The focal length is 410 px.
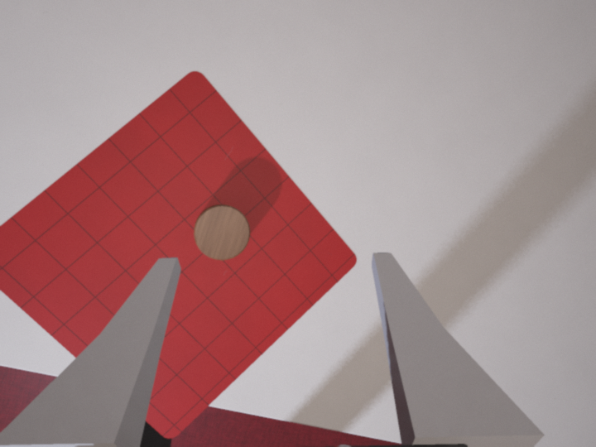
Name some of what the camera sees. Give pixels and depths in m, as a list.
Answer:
- cylinder (222, 232): 0.396 m

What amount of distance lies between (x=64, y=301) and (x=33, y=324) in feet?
0.114

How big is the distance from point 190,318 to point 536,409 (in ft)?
1.500

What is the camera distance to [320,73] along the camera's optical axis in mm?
439

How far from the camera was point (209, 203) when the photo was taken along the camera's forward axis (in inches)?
16.56

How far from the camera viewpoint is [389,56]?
1.495ft

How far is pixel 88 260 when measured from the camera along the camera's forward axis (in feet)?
1.306

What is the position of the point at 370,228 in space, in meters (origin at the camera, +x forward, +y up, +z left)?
(0.464, -0.006, -0.082)

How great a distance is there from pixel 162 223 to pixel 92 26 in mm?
195

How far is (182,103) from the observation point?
40.8 centimetres

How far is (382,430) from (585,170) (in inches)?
16.28

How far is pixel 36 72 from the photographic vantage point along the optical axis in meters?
0.378

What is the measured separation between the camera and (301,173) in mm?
441

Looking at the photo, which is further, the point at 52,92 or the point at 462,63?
the point at 462,63

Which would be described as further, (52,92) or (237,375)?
(237,375)

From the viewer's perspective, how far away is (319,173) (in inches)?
17.56

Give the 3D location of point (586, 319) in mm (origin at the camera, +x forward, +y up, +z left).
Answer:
(543, -127, -380)

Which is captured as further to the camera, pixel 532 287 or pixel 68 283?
pixel 532 287
